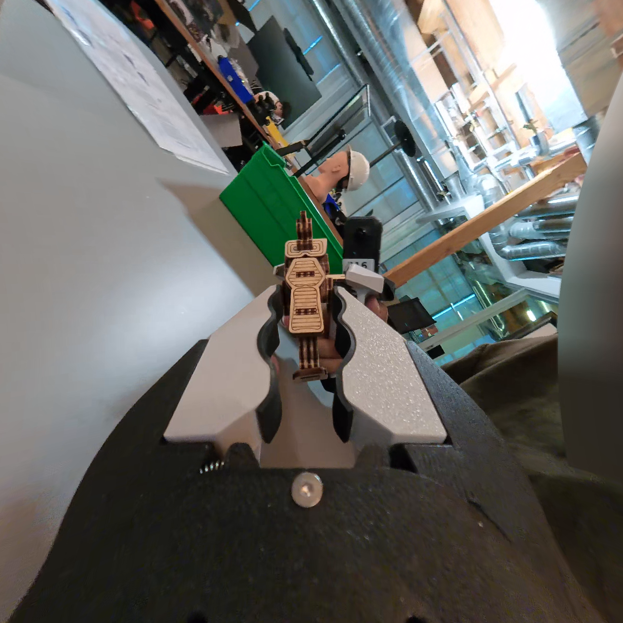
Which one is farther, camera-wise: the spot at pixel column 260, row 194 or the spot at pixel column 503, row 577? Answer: spot at pixel column 260, row 194
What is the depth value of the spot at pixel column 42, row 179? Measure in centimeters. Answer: 15.5
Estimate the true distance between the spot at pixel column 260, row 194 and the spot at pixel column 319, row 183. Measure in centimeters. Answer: 139.9
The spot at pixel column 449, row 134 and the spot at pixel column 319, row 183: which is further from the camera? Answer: spot at pixel column 449, row 134
